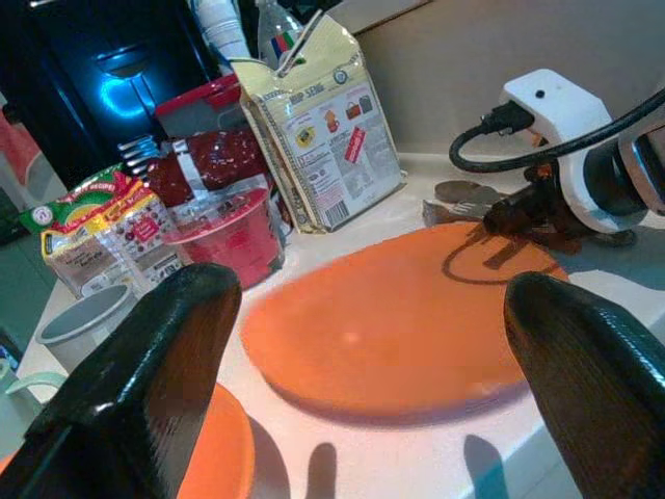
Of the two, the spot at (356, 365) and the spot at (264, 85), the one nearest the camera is the spot at (356, 365).
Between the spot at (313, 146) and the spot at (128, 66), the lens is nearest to the spot at (313, 146).
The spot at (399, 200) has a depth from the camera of 21 inches.
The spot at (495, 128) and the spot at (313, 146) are 10 inches apart.
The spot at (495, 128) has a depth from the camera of 10 inches.
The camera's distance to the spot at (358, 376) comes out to 11 inches.
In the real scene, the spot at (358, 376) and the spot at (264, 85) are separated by 14 inches, point to point.
